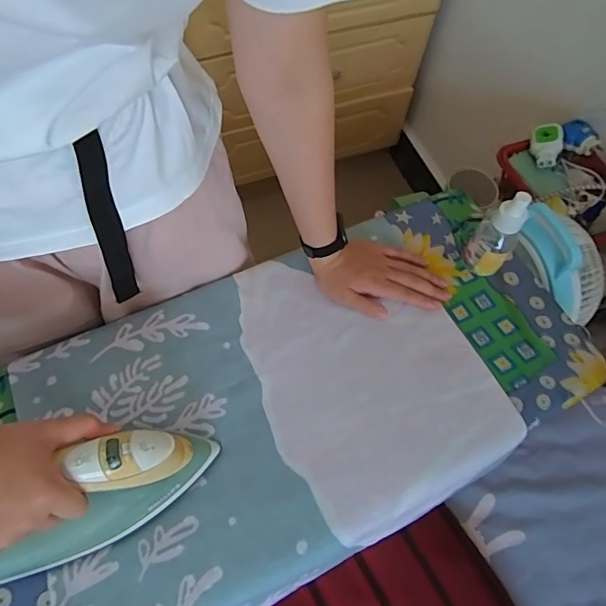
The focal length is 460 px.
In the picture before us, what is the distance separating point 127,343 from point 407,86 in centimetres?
105.6

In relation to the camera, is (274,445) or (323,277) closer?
(274,445)

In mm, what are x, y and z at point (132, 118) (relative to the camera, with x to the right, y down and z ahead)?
(-135, -146, 360)

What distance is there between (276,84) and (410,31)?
94.5 centimetres

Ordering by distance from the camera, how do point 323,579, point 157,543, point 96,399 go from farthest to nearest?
point 323,579
point 96,399
point 157,543

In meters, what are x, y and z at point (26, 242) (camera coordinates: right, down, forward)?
(-0.226, -0.050, 0.373)

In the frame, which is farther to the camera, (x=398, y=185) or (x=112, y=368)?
(x=398, y=185)

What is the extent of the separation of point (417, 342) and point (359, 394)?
88 mm

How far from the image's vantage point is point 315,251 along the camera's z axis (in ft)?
1.651

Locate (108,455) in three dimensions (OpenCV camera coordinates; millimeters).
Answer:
(-146, 115, 342)

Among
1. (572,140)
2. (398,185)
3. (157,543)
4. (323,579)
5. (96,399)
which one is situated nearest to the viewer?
(157,543)

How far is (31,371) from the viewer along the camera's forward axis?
1.571ft

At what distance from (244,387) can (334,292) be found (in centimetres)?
14.6

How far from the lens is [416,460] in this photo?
0.445 m

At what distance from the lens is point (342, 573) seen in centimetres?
53.9

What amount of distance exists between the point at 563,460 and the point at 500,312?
29.7 centimetres

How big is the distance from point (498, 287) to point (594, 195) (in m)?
0.409

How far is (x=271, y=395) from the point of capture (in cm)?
47.9

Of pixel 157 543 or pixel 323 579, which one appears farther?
pixel 323 579

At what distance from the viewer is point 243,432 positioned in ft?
1.511

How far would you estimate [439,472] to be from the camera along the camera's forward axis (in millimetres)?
438

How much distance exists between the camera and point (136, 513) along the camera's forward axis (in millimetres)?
396

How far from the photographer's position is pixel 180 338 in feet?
1.653
